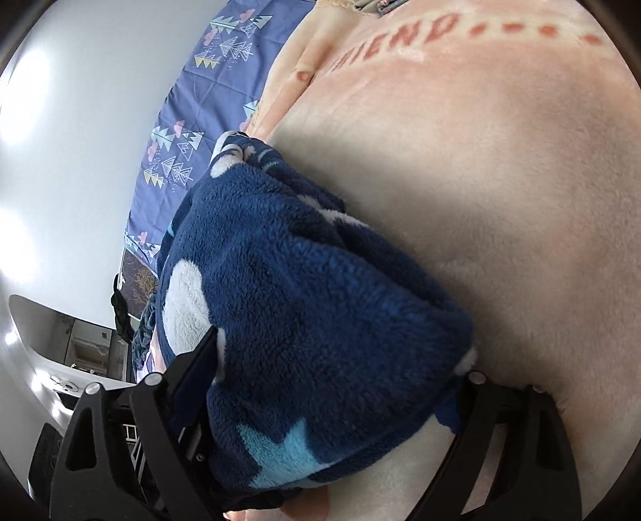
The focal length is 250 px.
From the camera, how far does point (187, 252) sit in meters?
0.126

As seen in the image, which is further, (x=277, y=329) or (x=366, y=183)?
(x=366, y=183)

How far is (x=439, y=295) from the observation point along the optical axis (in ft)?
0.243

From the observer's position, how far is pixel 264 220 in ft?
0.317

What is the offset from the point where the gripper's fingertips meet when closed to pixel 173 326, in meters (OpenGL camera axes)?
(-0.091, -0.004, -0.001)

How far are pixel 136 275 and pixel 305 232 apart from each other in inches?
59.93

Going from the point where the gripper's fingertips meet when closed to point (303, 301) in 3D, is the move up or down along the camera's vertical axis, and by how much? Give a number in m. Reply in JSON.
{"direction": "up", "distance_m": 0.023}

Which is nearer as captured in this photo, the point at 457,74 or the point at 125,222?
the point at 457,74

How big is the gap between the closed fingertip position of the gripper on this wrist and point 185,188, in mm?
1089

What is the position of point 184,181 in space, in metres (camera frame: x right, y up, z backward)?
(-0.600, 0.354, -0.951)

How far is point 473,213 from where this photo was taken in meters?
0.078

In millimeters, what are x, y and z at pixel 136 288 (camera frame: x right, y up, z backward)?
(-1118, -170, -1205)

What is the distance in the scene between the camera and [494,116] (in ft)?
0.221

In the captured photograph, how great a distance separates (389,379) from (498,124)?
10.1 cm

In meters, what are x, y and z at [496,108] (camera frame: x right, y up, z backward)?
(0.072, 0.062, -0.066)

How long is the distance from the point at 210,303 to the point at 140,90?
1.339m

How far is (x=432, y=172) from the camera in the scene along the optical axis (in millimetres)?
94

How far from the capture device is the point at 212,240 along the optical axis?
11.4 centimetres

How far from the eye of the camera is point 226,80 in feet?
2.516

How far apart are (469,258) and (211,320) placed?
4.39 inches

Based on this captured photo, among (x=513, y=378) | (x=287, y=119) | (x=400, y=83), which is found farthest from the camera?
(x=287, y=119)

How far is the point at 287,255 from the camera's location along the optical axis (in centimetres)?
8.7

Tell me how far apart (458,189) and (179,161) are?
1.146 meters

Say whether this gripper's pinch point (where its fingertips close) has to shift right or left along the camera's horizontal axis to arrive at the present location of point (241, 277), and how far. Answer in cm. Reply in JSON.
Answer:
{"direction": "left", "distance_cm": 3.1}

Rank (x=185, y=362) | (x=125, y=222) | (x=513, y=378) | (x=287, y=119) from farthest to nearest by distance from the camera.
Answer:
(x=125, y=222)
(x=287, y=119)
(x=185, y=362)
(x=513, y=378)

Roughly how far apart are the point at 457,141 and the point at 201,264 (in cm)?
13.4
